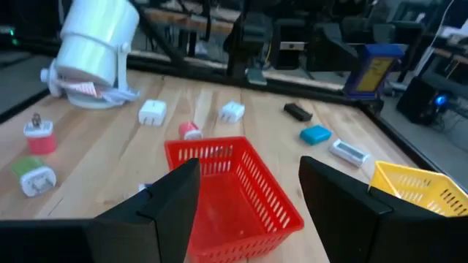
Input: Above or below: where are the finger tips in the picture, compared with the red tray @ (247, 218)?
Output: above
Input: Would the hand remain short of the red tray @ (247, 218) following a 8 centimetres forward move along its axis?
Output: yes
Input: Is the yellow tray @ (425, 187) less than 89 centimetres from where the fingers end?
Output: yes
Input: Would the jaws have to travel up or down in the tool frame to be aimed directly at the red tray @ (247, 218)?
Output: down
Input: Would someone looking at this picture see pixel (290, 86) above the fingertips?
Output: yes
